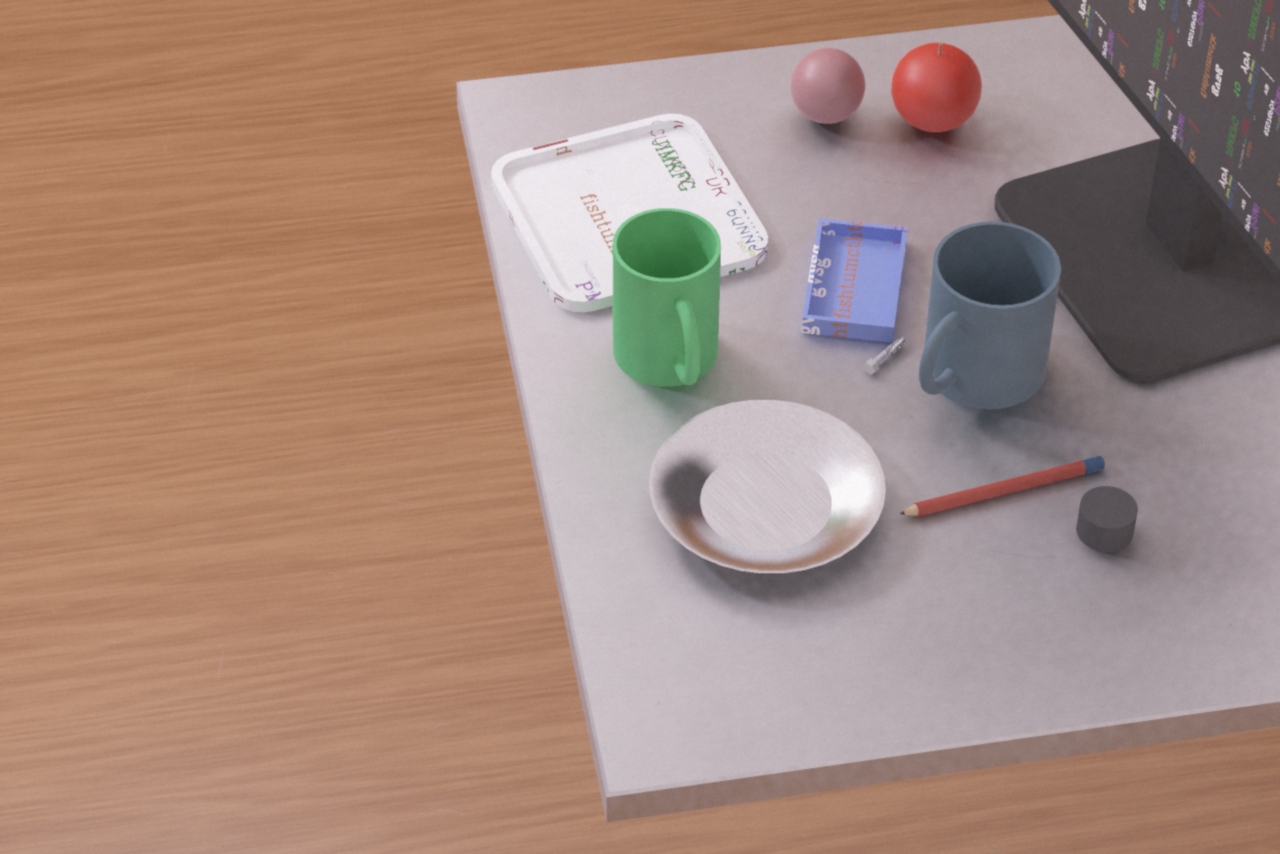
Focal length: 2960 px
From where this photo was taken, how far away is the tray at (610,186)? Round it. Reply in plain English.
That's 2.2m.

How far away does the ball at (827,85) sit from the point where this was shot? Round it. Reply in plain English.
About 2.2m.

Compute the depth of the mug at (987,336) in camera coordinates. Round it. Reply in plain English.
The mug at (987,336) sits about 2.0m away.

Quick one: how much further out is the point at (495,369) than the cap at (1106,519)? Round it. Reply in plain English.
Close to 1.2m.

